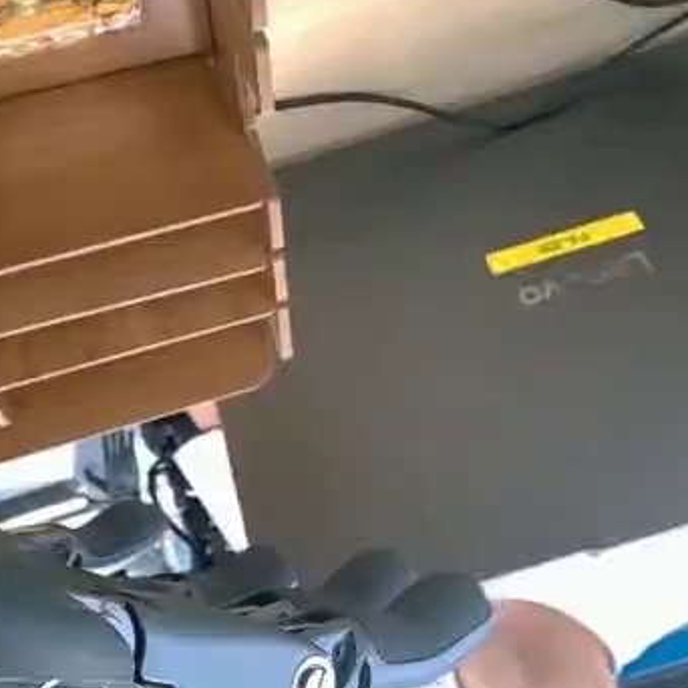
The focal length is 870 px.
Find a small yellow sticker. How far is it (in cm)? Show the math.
Position in the image: (624, 224)
Edges: (487, 266), (639, 219)
Size in pixels = sqrt((639 - 487)**2 + (266 - 219)**2) = 159 px
True size ~ 7.8 cm
Distance = focal length * true size / size in pixels = 870 * 7.8 / 159 = 42.7 cm
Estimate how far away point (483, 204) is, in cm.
45.5
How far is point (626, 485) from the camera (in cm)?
36.2
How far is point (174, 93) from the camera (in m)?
0.271
